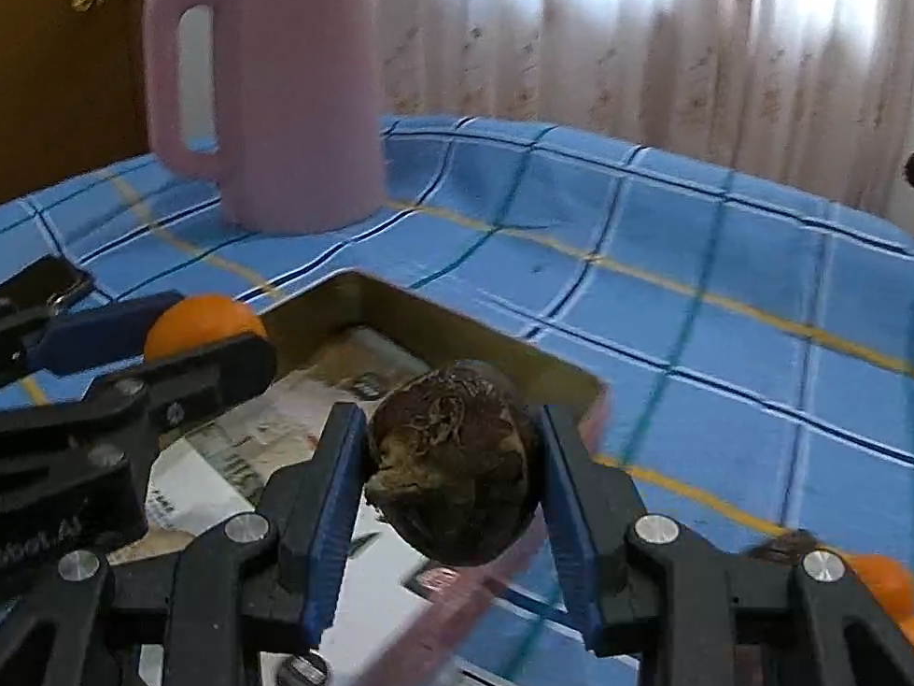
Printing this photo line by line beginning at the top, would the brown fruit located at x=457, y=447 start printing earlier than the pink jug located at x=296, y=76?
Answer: No
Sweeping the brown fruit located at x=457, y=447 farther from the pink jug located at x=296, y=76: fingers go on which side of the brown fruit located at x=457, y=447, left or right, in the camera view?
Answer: Left
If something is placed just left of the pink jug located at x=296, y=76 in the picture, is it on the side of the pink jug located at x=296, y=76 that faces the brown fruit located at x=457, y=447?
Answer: No
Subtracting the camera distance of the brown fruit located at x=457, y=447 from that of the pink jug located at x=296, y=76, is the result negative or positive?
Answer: Positive
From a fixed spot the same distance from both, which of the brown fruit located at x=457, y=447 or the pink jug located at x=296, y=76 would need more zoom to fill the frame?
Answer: The brown fruit
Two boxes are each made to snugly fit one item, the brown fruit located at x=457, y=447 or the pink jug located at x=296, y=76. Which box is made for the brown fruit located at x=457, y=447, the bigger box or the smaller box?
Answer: The smaller box
